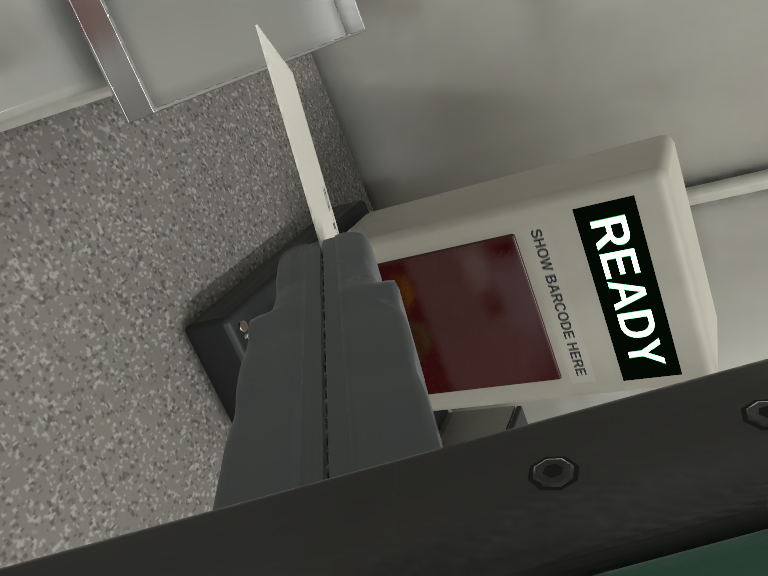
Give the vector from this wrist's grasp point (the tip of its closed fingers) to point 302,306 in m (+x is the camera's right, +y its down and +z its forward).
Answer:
(-0.004, 0.005, -0.041)

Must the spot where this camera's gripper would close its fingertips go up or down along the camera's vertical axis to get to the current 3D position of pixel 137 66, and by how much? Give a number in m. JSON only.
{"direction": "up", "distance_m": 0.103}

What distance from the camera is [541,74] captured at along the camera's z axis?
0.62 metres

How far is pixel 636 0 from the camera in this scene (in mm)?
571

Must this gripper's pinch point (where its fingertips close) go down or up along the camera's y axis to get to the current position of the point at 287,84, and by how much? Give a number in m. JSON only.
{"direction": "up", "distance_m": 0.057}

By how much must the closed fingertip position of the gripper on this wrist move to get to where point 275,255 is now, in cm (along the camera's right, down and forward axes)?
(-7.3, -2.4, 38.5)

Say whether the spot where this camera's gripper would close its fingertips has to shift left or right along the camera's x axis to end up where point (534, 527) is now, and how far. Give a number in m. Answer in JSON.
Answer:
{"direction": "right", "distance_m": 0.026}

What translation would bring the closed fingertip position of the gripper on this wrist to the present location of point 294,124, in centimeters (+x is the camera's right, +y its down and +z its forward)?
(-1.1, -4.2, 0.8)

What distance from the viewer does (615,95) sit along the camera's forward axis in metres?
0.61

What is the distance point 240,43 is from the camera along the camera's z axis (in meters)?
0.41

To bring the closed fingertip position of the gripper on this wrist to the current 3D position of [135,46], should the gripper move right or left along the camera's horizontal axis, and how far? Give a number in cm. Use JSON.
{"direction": "left", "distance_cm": 10.5}

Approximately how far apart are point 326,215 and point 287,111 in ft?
0.13

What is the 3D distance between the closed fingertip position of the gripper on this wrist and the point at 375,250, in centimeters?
36.7

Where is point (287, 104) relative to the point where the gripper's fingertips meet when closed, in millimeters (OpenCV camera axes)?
(-13, -46, 4)

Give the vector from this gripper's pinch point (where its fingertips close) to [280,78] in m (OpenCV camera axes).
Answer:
(-0.015, -0.053, 0.005)

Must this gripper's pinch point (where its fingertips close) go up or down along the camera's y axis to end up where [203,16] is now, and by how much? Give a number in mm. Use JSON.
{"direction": "up", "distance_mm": 145}

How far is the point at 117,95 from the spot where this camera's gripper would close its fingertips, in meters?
0.20

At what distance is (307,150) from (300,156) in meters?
0.03

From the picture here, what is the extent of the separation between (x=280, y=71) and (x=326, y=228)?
0.145ft

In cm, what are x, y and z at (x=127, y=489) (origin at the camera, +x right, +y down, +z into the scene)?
(-15.0, 11.8, 42.3)
